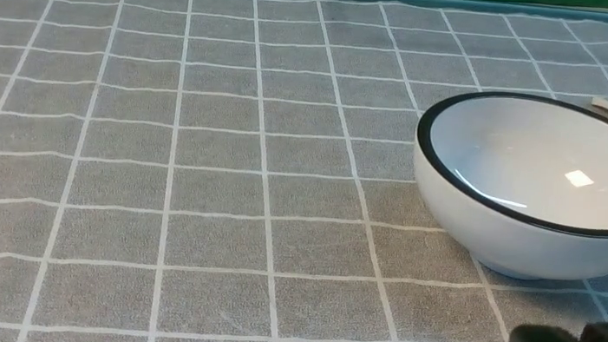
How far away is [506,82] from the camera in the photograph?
533mm

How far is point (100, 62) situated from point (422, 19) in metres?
0.25

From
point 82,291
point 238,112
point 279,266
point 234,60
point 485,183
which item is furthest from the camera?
point 234,60

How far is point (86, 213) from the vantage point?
35.9cm

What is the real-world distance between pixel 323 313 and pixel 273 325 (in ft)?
0.07

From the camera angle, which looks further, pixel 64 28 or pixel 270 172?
pixel 64 28

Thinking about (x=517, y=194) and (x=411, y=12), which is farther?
(x=411, y=12)

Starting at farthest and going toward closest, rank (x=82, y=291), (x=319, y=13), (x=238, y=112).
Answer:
1. (x=319, y=13)
2. (x=238, y=112)
3. (x=82, y=291)

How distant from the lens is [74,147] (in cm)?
40.3

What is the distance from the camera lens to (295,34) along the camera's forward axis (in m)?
0.56

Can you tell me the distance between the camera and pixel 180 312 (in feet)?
1.03

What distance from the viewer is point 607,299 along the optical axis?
0.36 meters

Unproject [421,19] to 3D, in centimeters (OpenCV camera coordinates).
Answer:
(8.9, -11.5, 60.3)

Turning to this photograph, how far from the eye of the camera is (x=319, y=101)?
47.9 centimetres

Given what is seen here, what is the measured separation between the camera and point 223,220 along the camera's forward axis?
14.51 inches

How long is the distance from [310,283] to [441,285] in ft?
0.20

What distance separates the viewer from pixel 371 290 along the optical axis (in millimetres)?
342

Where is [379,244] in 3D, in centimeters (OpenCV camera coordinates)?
(3.5, 3.4, 36.9)

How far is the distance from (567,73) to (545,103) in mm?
175

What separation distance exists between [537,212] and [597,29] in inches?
12.07

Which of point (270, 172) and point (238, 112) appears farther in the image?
point (238, 112)

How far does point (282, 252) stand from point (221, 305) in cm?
4.6

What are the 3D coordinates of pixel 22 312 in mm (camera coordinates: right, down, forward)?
(-111, 56, 303)
